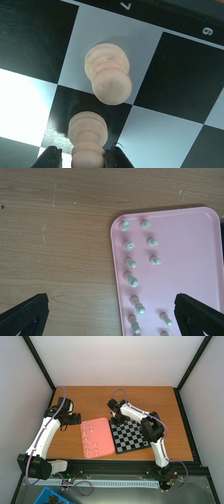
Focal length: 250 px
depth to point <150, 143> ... 11.2 cm
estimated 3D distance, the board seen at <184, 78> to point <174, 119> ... 1.8 cm
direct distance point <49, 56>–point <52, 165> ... 4.0 cm
